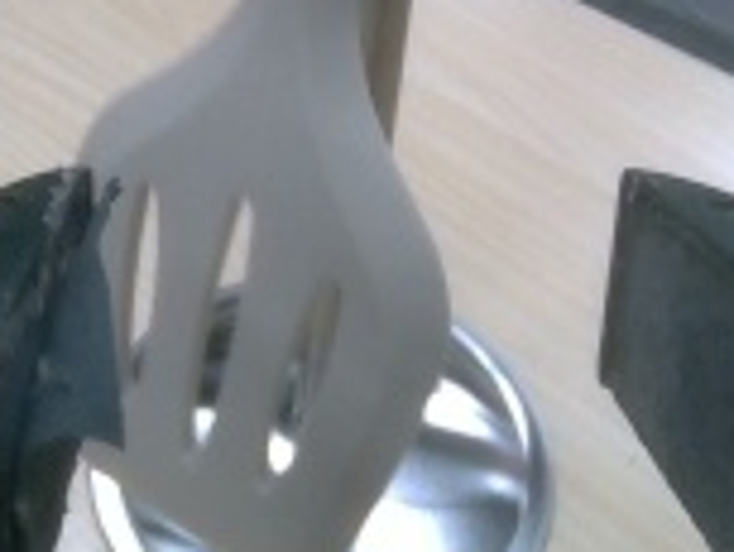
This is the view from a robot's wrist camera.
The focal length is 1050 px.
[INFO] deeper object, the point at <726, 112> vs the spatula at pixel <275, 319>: point at <726, 112>
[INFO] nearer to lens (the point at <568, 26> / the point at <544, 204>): point at <544, 204>
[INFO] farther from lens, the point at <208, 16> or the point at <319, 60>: point at <208, 16>
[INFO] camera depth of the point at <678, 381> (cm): 9.4
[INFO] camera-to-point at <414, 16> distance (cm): 53.2
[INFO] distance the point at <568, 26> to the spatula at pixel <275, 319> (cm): 40.4
